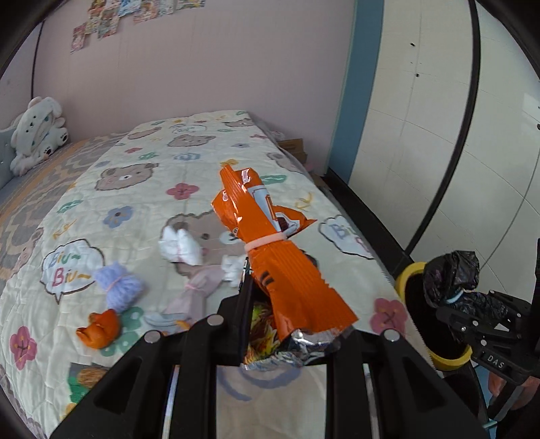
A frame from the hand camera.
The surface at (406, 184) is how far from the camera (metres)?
I'd say 0.933 m.
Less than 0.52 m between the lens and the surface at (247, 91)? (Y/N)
N.
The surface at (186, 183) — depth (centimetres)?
Approximately 51.8 cm.
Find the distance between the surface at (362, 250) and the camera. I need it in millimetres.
The camera is 379 mm from the surface at (362, 250).
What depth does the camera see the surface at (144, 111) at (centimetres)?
About 119.5 cm.
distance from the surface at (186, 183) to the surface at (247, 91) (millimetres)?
roughly 1193 mm
